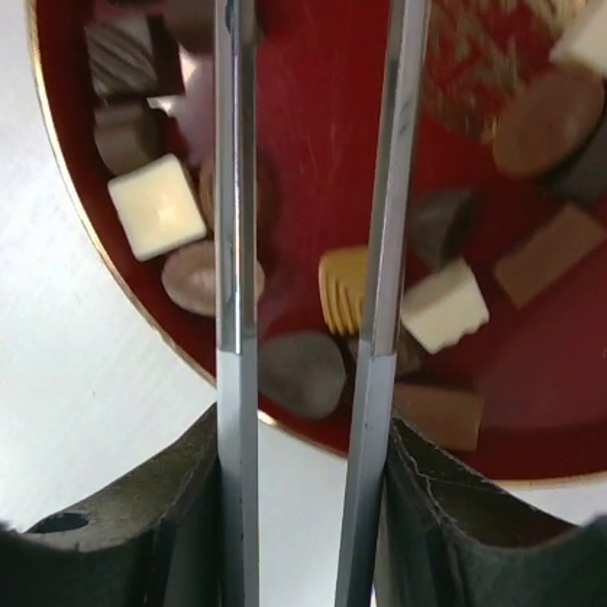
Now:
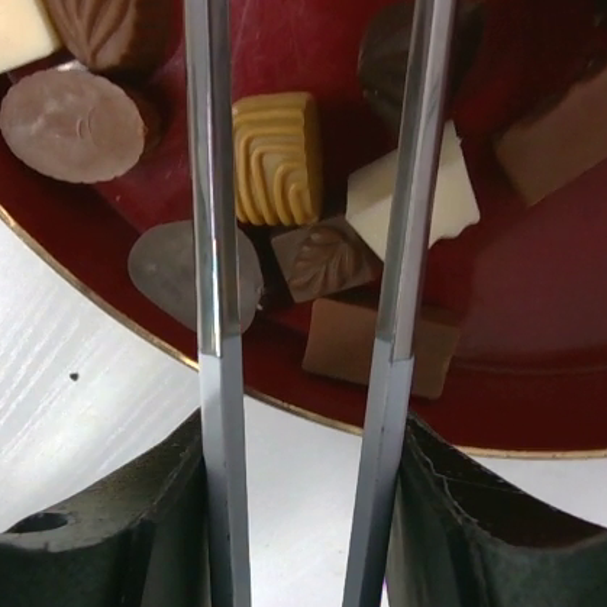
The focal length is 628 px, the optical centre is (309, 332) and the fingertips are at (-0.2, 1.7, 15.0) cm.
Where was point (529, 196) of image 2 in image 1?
[516, 300]
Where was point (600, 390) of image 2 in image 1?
[592, 434]
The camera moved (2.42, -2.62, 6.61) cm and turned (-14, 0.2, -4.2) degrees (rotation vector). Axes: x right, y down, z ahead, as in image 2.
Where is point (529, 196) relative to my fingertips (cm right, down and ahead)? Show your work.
Same point in image 1: (516, 300)
Lens distortion: small
Corrected for the turn = (516, 300) rotated by (14, -0.2, 4.2) degrees = (530, 157)
Disparity in y = 157 - 196 = -39 px
Pixels from centre = 157 - 332 = -175 px
Depth = (focal length * move down - pixels from centre * move ahead) / disparity = (628 * (-2.62) - (-175) * 6.61) / (-39) = (-1645.36 - (-1156.75)) / (-39) = -488.61 / (-39) = 12.5 cm
Right of the camera = (x - centre x) * depth / focal length = (529 - 309) * 12.5 / 628 = 4.4 cm
Down from the camera = (y - centre y) * depth / focal length = (196 - 332) * 12.5 / 628 = -2.7 cm
Offset = (right, down, depth) - fingertips = (4.4, -2.7, 12.5) - (-0.2, 1.7, 15.0) = (4.6, -4.4, -2.5) cm
Between the fingers? no
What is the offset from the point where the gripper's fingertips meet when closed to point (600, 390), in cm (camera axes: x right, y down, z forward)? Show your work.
Same point in image 1: (592, 434)
Lens distortion: small
Corrected for the turn = (592, 434) rotated by (14, -0.2, 4.2) degrees = (583, 300)
Disparity in y = 300 - 390 = -90 px
Pixels from centre = 300 - 332 = -32 px
Depth = (focal length * move down - pixels from centre * move ahead) / disparity = (628 * (-2.62) - (-32) * 6.61) / (-90) = (-1645.36 - (-211.52)) / (-90) = -1433.84 / (-90) = 15.9 cm
Right of the camera = (x - centre x) * depth / focal length = (600 - 309) * 15.9 / 628 = 7.4 cm
Down from the camera = (y - centre y) * depth / focal length = (390 - 332) * 15.9 / 628 = 1.5 cm
Offset = (right, down, depth) - fingertips = (7.4, 1.5, 15.9) - (-0.2, 1.7, 15.0) = (7.6, -0.2, 0.9) cm
Between the fingers? no
